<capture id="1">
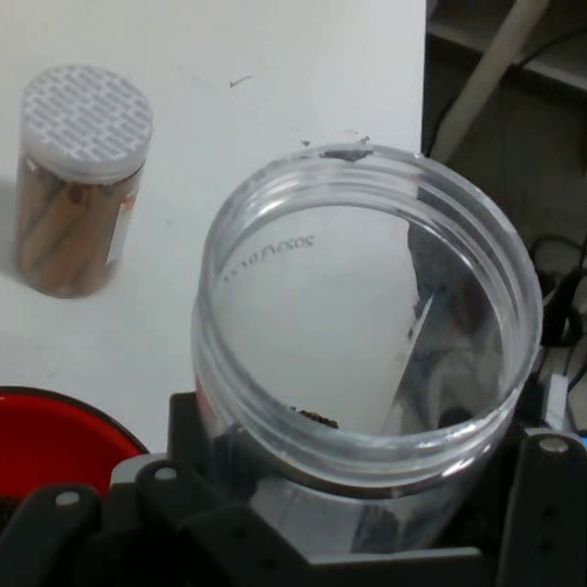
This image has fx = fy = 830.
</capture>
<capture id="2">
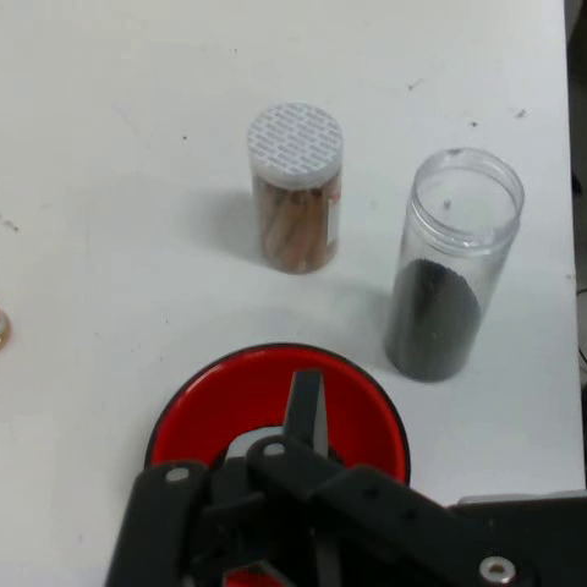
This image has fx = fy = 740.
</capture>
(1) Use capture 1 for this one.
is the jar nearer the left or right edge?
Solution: Left.
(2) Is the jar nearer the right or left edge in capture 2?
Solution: Right.
